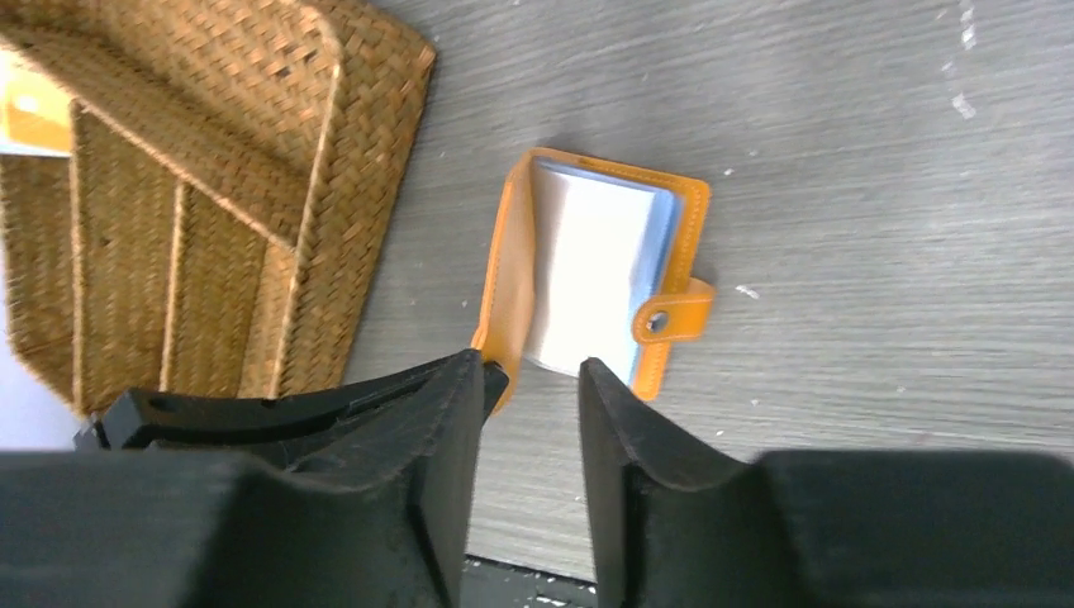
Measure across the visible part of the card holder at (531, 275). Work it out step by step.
True span ~ 9.6 cm
Edges: (486, 272), (706, 315)
Span in pixels = sqrt((706 - 486)**2 + (315 - 272)**2) = 224 px
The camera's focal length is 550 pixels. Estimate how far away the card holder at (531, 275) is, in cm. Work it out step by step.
Depth = focal length * true span / span in pixels = 550 * 9.6 / 224 = 23.6 cm
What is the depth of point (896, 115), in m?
0.191
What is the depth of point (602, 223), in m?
0.233
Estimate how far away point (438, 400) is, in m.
0.106
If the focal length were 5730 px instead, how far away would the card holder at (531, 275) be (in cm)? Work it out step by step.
Depth = focal length * true span / span in pixels = 5730 * 9.6 / 224 = 245.6 cm
